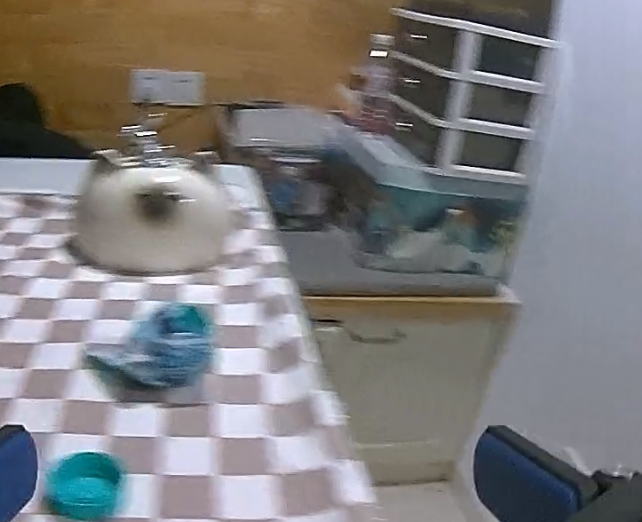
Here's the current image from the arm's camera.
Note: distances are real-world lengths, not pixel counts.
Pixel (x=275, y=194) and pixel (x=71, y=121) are 0.60 metres apart.
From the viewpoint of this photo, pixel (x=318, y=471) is 0.43 metres away.
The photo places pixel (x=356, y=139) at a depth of 1.37 metres.
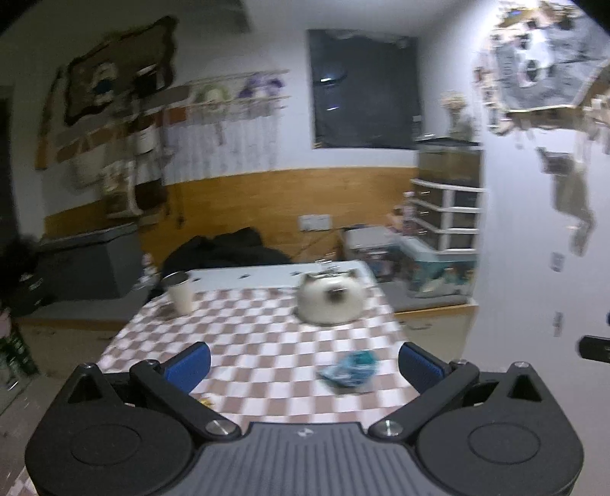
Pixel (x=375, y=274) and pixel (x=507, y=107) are 0.97 metres apart.
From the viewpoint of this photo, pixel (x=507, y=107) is 0.69 metres away.
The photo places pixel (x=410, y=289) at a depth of 1.22 metres.
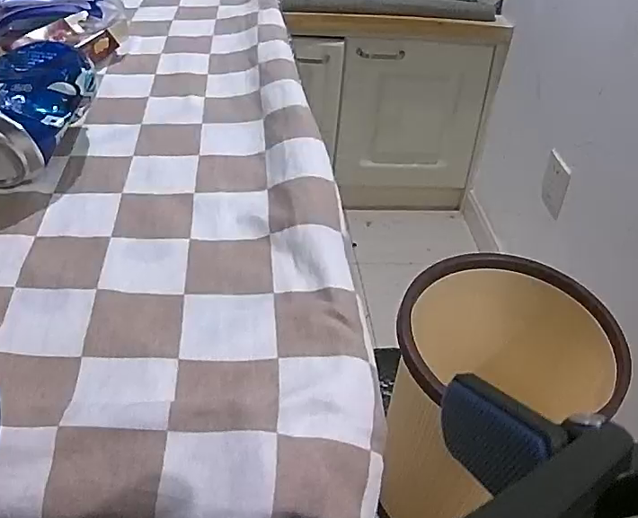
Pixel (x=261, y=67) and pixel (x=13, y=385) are 0.31 metres apart.
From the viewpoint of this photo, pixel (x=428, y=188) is 1.66 metres away.
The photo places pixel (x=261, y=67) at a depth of 0.47 metres.
